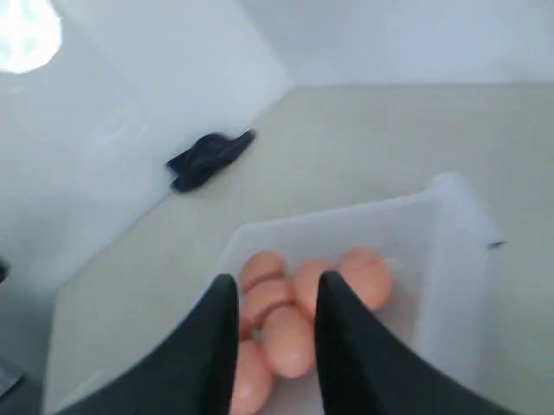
Less than 50 centimetres from the camera: is that where the point at 465,277 is? True or false?
true

How much distance separates the camera from the point at 43,162? (Unit: cm) A rough figure will do. Say it as you would aloud.
seventy-nine centimetres

Depth to the point at 61,197, please. (Unit: cm) A rough figure will do. Say it as you would aloud.
eighty-two centimetres

